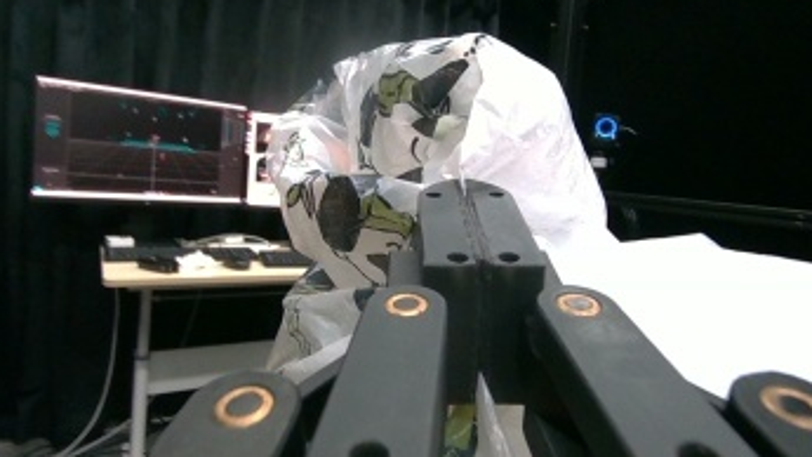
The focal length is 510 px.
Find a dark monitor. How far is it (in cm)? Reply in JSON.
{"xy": [132, 144], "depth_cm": 155.9}
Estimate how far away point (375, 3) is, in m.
2.22
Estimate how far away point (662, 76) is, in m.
1.30
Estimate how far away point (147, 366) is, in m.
1.60
